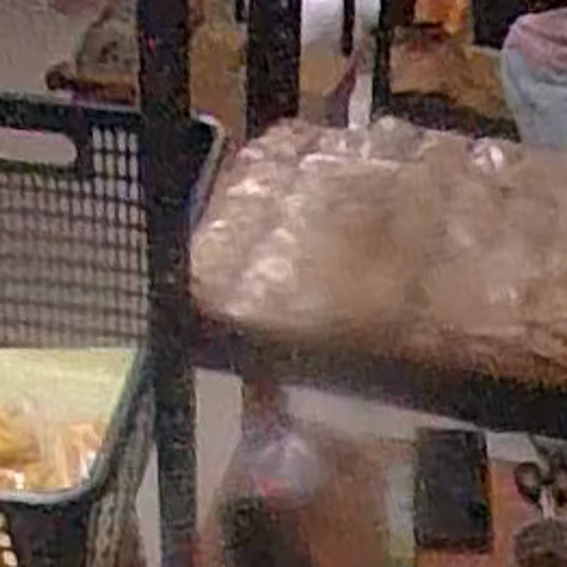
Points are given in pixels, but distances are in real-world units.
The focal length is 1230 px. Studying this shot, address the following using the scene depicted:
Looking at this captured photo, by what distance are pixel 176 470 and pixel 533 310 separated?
52.1 centimetres

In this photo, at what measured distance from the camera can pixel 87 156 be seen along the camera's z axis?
1370 mm

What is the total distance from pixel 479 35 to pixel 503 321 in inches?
59.67

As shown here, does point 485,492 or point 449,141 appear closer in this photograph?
point 449,141

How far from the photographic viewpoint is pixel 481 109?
2656 mm

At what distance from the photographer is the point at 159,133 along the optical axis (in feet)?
4.404

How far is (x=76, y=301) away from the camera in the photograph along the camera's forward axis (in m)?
1.459

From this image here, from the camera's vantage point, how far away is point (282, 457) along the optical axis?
129.9 cm

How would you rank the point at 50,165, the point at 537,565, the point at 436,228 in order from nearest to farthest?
1. the point at 436,228
2. the point at 537,565
3. the point at 50,165

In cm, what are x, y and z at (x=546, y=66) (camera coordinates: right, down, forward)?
(35.4, -29.4, 164.8)

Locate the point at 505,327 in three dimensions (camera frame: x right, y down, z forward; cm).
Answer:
(16.6, 3.3, 91.4)

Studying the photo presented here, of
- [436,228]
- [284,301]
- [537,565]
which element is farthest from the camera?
[537,565]

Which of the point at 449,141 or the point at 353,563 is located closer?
the point at 449,141

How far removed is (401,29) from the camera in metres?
2.705

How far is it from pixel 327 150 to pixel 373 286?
240 mm

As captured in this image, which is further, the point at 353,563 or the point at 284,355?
the point at 353,563

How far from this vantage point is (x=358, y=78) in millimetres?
2897

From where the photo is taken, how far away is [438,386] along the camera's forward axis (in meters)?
0.948

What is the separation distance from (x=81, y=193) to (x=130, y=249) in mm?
86

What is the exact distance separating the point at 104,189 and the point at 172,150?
3.77 inches

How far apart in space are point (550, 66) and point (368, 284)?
81.8 centimetres

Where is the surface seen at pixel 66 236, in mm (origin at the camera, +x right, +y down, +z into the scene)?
(-244, -52, 1423)

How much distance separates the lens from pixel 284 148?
1146 millimetres
